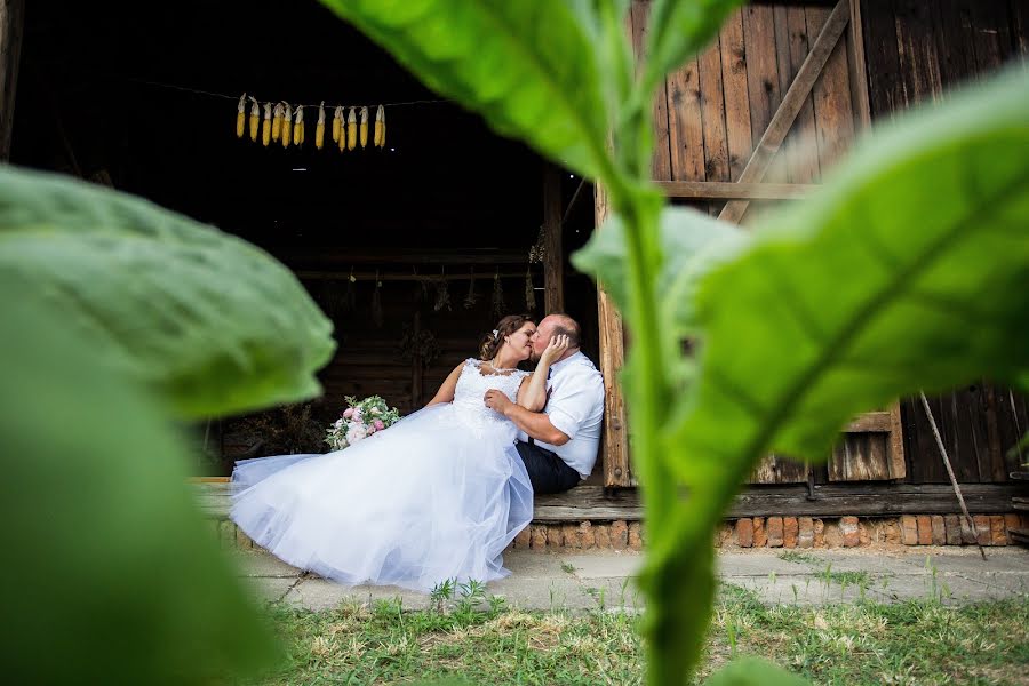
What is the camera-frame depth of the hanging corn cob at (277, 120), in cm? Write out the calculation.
Edge pixels: (279, 102), (275, 142)
True size across the line of sight ≈ 40.1 cm
Apparent size = sqrt((279 - 275)^2 + (142 - 102)^2) = 40 px
Focal length ≈ 700 px
Depth = focal length * true size / apparent size = 700 * 40.1 / 40 = 701.8 cm
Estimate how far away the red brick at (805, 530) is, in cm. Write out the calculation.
Edge pixels: (806, 517), (805, 548)
True size across the line of sight ≈ 19.9 cm
Apparent size = sqrt((806 - 805)^2 + (548 - 517)^2) = 31 px
Depth = focal length * true size / apparent size = 700 * 19.9 / 31 = 449.4 cm
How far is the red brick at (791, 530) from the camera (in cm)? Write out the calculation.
Edge pixels: (790, 516), (790, 548)
True size across the line of sight ≈ 20.0 cm
Apparent size = 548 - 516 = 32 px
Depth = focal length * true size / apparent size = 700 * 20.0 / 32 = 437.5 cm
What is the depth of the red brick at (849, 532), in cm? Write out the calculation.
Edge pixels: (849, 516), (849, 547)
True size across the line of sight ≈ 19.9 cm
Apparent size = 547 - 516 = 31 px
Depth = focal length * true size / apparent size = 700 * 19.9 / 31 = 449.4 cm
